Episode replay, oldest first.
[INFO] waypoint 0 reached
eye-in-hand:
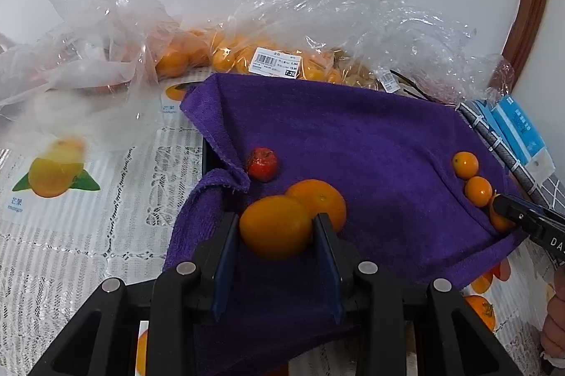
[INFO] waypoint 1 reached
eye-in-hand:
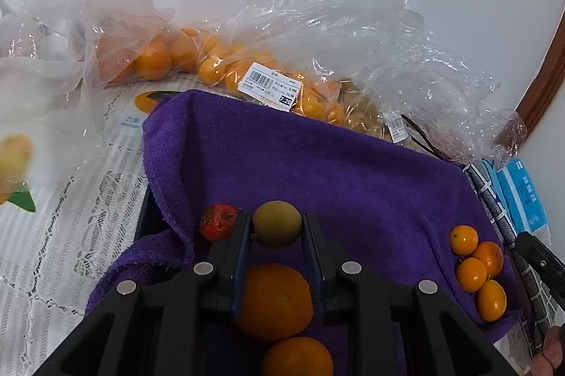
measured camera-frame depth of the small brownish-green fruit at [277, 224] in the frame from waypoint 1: 10.8 centimetres.
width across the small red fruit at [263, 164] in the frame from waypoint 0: 2.2 centimetres.
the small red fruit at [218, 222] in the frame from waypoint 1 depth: 12.7 centimetres.
